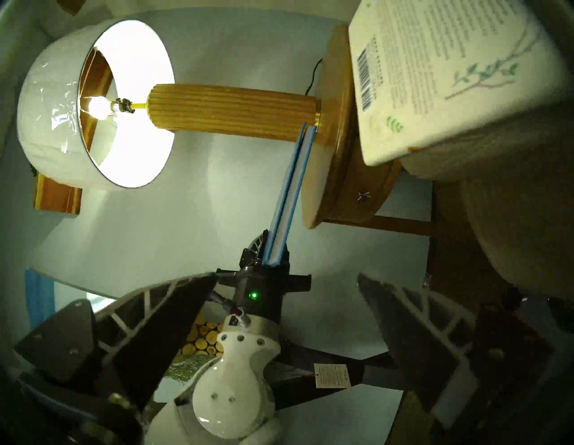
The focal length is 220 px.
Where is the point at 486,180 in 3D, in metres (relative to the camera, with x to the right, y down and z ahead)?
(0.141, -0.026, 0.130)

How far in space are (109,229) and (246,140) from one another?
2.280ft

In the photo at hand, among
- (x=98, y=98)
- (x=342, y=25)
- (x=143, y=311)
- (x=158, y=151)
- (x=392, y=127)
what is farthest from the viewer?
(x=158, y=151)

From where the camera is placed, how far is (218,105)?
0.495 meters

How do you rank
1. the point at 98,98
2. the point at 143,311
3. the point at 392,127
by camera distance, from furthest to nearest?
the point at 98,98, the point at 392,127, the point at 143,311

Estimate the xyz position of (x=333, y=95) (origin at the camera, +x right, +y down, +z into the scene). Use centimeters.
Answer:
(9.0, -22.3, 37.8)

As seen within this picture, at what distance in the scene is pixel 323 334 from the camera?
0.877m

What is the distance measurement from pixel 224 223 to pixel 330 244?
0.443 metres

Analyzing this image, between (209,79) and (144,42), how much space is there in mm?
406

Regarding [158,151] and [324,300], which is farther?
[324,300]

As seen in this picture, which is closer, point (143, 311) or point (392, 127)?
point (143, 311)

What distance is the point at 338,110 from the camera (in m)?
0.345

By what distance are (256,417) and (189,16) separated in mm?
1514

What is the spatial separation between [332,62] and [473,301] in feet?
2.817

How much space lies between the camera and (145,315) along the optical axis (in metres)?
0.069

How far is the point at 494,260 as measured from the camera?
14.5 centimetres

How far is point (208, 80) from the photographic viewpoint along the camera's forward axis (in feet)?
2.986

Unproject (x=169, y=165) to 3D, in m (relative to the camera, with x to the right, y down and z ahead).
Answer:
(-0.474, -0.220, 0.873)

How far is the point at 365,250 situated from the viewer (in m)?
0.911

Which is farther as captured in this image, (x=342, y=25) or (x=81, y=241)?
(x=81, y=241)

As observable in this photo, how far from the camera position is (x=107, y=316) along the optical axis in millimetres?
62

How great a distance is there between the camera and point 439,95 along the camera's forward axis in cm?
9.1

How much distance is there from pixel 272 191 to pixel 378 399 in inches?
42.11
